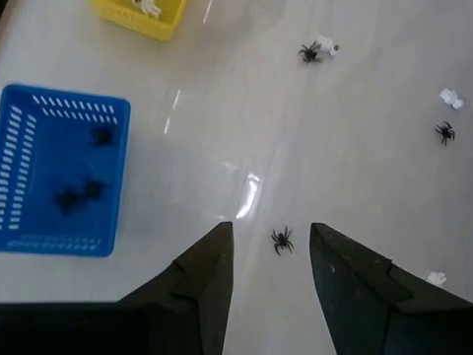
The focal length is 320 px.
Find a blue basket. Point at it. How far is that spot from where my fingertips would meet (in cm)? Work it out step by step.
Where the fingertips would meet: at (273, 236), depth ≈ 11.0 cm
Blue basket: at (15, 197), depth ≈ 31.3 cm
Forward = object depth - fingertip depth = 31.3 - 11.0 = 20.3 cm
Right of the fingertips ≈ -23.7 cm
Down from the fingertips ≈ -0.2 cm
Distance = √(forward² + right² + down²) = √(20.3² + (-23.7)² + (-0.2)²) = 31.2 cm
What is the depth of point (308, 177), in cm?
40.4
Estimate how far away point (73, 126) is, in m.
0.35
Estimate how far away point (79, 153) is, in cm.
34.8
